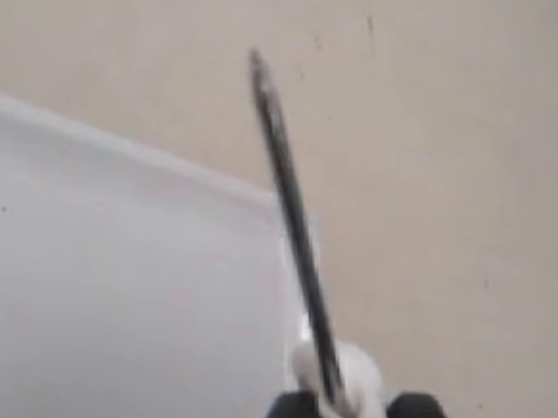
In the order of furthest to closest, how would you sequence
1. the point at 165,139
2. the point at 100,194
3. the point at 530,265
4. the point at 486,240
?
the point at 530,265
the point at 486,240
the point at 165,139
the point at 100,194

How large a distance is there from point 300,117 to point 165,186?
0.354ft

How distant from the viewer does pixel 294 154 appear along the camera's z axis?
0.45 meters

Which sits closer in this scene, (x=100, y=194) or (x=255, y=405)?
(x=100, y=194)

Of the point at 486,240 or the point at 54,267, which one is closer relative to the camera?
the point at 54,267

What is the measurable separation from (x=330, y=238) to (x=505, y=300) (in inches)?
7.79

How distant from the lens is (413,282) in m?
0.51

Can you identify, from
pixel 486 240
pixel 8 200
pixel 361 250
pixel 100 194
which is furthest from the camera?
pixel 486 240

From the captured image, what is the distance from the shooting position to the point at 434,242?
0.54 metres

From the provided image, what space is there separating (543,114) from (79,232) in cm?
48.2

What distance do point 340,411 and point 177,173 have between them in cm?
26.8

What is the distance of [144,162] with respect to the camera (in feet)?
1.17

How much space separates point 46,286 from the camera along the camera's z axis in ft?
1.04

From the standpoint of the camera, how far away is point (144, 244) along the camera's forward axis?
1.161 feet

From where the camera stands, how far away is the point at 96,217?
1.107 ft

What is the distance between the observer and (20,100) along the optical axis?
1.032 ft

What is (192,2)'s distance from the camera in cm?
40.4

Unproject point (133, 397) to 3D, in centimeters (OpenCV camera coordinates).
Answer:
(-5.1, 6.6, 33.7)

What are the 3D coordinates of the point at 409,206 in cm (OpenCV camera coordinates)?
(7.3, -0.2, 52.6)

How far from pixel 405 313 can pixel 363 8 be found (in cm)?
16.9

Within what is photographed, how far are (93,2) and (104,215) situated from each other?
81 millimetres

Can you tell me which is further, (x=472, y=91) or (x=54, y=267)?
(x=472, y=91)

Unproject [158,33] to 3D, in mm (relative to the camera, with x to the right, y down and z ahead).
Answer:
(-48, -70, 383)
